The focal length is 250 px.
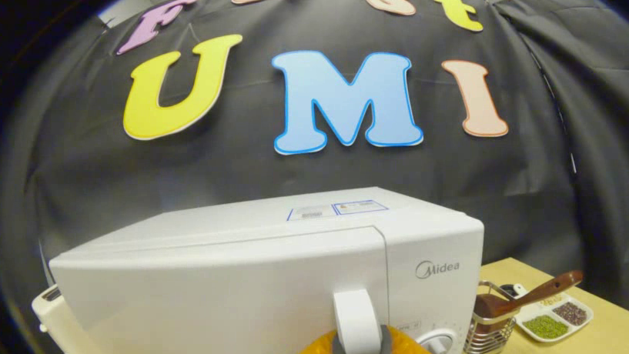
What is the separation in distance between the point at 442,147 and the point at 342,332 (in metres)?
0.580

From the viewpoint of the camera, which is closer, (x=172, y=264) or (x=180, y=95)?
(x=172, y=264)

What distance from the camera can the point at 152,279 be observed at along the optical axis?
13.2cm

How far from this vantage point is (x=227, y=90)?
54.7 centimetres

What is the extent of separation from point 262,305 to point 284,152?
0.437 m

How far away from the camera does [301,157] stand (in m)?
0.545

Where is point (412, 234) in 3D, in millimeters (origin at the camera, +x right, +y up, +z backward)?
(60, -39, -138)

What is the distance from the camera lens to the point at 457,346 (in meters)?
0.139

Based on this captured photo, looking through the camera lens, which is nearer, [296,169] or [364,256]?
[364,256]

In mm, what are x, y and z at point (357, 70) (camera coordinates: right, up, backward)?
(96, 319, -581)

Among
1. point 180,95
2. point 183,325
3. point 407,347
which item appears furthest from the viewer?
point 180,95

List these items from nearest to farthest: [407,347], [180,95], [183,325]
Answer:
1. [407,347]
2. [183,325]
3. [180,95]

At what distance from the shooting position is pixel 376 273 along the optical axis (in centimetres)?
13.4

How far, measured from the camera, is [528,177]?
545mm

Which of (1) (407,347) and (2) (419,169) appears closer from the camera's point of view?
(1) (407,347)

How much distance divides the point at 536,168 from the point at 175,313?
91.7 centimetres

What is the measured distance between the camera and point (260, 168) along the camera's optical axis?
1.756 feet

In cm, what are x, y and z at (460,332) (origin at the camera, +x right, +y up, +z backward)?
(11.8, -14.4, -13.9)

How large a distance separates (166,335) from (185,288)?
6.9 centimetres

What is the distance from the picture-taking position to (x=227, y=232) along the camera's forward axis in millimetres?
186

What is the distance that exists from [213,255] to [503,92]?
903 mm

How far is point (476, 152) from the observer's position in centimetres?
56.0

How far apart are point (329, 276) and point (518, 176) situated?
0.722m
